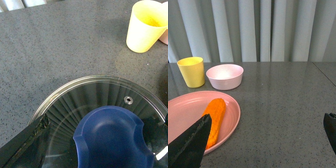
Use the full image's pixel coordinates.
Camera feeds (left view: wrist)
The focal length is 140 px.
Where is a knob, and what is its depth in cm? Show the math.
Location: (113, 140)
Opposite edges: (73, 136), (142, 136)
Apparent span = 142 - 73 = 69 px
Physical span ~ 5.1 cm
Depth = focal length * physical span / apparent span = 140 * 5.1 / 69 = 10.3 cm
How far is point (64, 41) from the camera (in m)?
0.33
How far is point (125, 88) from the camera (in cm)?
17.9
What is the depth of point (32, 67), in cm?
28.6
